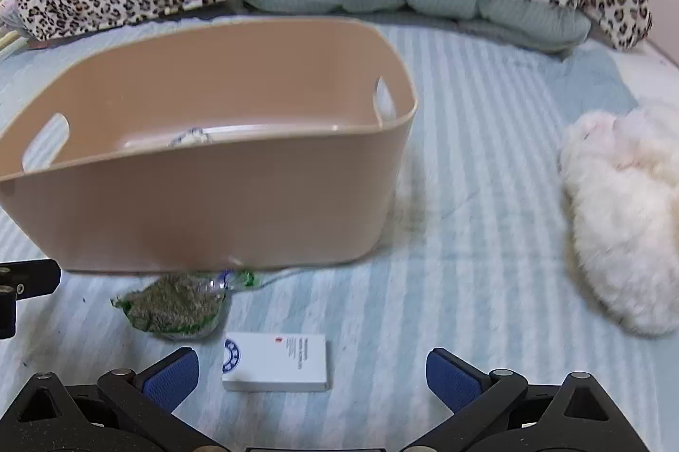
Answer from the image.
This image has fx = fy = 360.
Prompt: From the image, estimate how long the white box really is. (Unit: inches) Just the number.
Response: 2.3

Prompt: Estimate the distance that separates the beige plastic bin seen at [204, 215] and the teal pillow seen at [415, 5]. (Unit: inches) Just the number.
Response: 25.0

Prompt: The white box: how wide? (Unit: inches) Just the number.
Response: 1.3

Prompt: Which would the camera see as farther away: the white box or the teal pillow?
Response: teal pillow

